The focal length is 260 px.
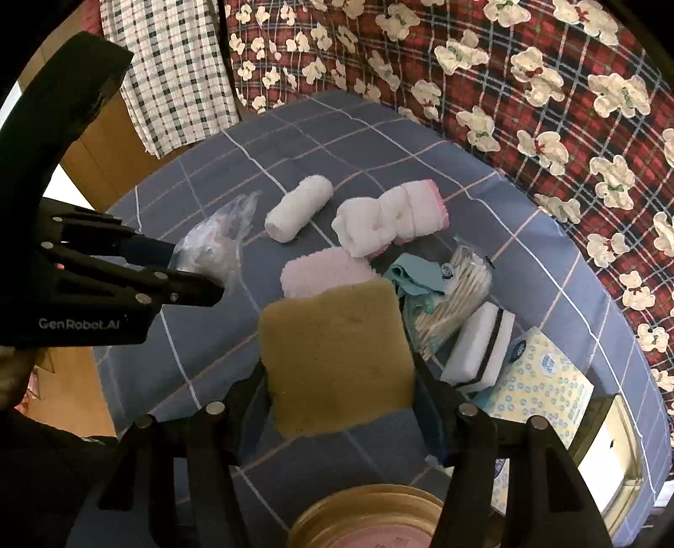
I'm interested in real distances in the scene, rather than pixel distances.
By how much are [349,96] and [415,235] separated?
402 millimetres

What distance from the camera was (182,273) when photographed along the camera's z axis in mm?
118

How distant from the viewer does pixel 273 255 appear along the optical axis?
0.807ft

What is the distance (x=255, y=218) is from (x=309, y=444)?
0.23 m

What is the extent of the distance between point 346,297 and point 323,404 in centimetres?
4.5

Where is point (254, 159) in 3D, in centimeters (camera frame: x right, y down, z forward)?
(-12.1, -18.3, 31.6)

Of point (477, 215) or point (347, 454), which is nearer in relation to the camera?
point (347, 454)

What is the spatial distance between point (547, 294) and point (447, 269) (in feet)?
0.47

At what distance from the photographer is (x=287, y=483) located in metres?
0.16

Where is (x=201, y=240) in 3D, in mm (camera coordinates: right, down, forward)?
(-80, -29, 133)

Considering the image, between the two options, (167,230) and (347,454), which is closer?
(347,454)

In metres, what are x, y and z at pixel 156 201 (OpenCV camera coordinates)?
(-0.270, -0.130, 0.292)

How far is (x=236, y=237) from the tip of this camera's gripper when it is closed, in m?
0.09

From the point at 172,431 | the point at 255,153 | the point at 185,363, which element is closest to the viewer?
the point at 172,431

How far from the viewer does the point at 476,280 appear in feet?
0.65

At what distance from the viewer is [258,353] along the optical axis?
8.06 inches

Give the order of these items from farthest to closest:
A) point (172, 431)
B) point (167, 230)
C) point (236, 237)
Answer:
point (167, 230)
point (236, 237)
point (172, 431)

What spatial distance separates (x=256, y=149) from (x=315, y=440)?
0.37 m

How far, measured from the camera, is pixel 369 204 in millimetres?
208

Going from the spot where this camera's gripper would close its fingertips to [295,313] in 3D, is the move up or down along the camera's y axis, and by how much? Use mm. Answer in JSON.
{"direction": "up", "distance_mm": 27}

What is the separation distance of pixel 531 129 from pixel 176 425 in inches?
15.89

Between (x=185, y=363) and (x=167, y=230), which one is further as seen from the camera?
(x=167, y=230)

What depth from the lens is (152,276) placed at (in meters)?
0.10

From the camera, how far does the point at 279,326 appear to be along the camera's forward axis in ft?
0.34

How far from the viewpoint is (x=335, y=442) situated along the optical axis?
0.17m

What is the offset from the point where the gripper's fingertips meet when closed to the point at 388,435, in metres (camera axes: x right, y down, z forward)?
(0.036, 0.076, 0.047)

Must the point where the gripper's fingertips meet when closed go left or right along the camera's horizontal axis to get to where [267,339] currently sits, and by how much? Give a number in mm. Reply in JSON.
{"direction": "left", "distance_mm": 31}
